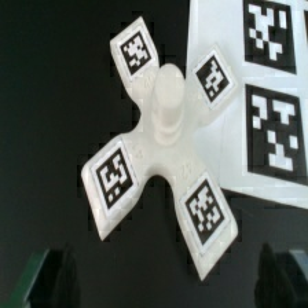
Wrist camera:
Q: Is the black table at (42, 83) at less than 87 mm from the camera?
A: no
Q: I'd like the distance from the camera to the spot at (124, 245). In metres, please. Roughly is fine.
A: Close to 0.15 m.
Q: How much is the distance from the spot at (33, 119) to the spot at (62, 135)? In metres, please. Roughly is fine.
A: ~0.03 m
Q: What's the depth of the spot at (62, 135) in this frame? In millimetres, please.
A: It's about 175 mm away.
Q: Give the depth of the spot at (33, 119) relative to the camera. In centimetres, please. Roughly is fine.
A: 18 cm or so.
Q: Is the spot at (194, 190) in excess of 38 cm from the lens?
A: no
